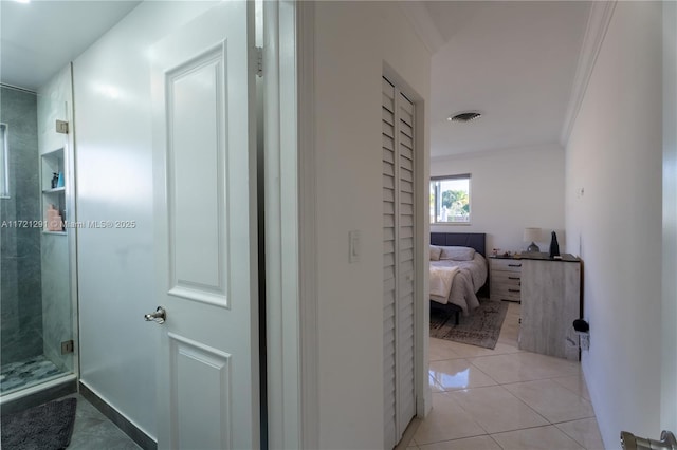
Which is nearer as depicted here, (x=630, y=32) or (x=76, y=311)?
(x=630, y=32)

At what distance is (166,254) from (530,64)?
2.75 m

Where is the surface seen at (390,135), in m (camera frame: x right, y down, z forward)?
(0.27, -0.46, 1.56)

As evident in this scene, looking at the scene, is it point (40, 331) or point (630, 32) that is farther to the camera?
point (40, 331)

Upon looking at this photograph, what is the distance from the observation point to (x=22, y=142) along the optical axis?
219 cm

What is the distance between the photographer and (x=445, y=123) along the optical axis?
145 inches

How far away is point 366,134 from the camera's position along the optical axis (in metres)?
1.26

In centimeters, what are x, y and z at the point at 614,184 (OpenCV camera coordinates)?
(140, -21, 154)

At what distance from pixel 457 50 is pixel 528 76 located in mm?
831

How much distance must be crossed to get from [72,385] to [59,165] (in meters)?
1.60

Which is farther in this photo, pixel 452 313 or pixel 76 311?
pixel 452 313

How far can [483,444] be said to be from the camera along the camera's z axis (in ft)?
5.75

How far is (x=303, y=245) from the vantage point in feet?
2.99

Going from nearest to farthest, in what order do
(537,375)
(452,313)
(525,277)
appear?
(537,375) < (525,277) < (452,313)

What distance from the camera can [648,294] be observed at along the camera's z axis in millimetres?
1030

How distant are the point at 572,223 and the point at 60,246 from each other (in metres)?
4.97

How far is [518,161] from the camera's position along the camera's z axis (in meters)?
5.06

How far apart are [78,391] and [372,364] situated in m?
2.18

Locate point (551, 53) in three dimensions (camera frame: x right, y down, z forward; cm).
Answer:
(150, -121, 213)

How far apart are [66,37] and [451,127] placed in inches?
145

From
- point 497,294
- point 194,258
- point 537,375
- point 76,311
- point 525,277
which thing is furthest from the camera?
point 497,294

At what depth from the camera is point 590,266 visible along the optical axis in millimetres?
2295

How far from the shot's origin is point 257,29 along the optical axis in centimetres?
107
